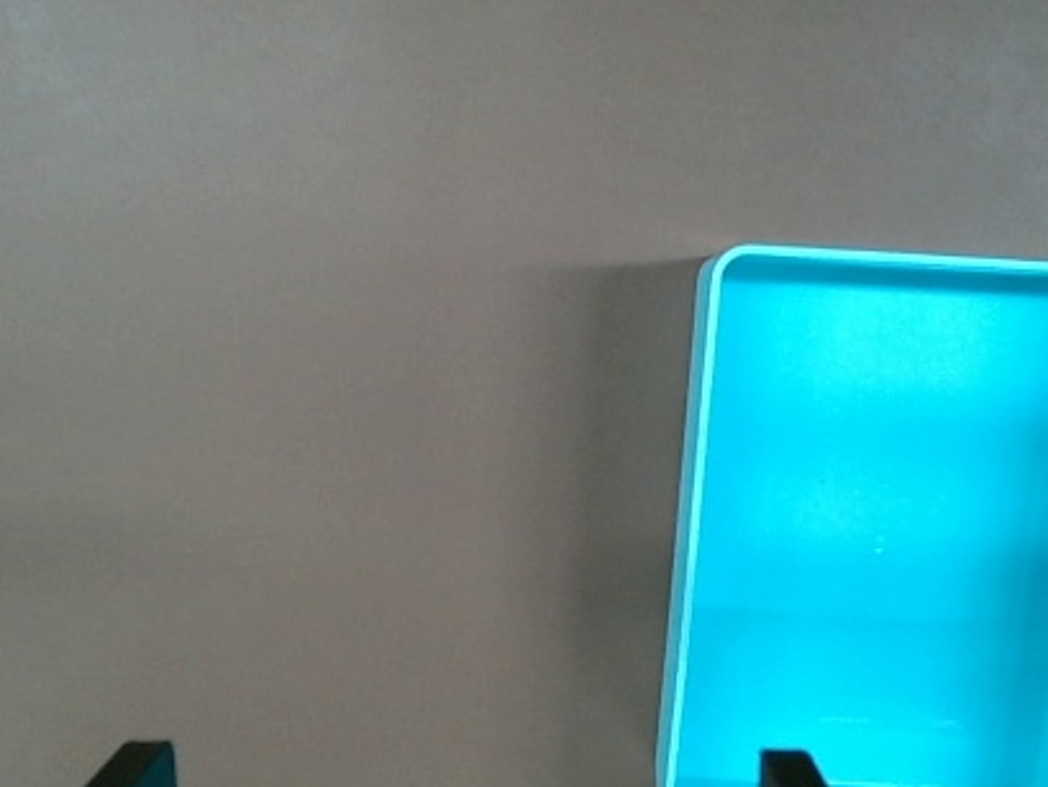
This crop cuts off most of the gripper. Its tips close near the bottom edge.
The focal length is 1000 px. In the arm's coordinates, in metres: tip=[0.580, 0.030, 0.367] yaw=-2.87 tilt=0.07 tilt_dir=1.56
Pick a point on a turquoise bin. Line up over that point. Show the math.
Turquoise bin: at (964, 467)
Going straight down, the gripper lands at: (526, 405)
Offset right in the image ≈ 0.225 m
Offset up in the image ≈ -0.035 m
Image right, in the arm's axes = (cos(yaw), sin(yaw)) = (cos(-2.87), sin(-2.87)) = (-0.963, -0.268)
Image up, in the arm's axes = (-sin(yaw), cos(yaw)) = (0.268, -0.963)
Move = offset right · image right + offset up · image up = 0.225 · (-0.963, -0.268) + (-0.035) · (0.268, -0.963) = (-0.226, -0.027) m
Target = tip + move = (0.580, 0.030) + (-0.226, -0.027) = (0.354, 0.003) m
Distance to move = √((-0.226)² + (-0.027)²) = 0.228 m
Already lined up (within 0.02 m)? 0.228 ≥ 0.02, so no
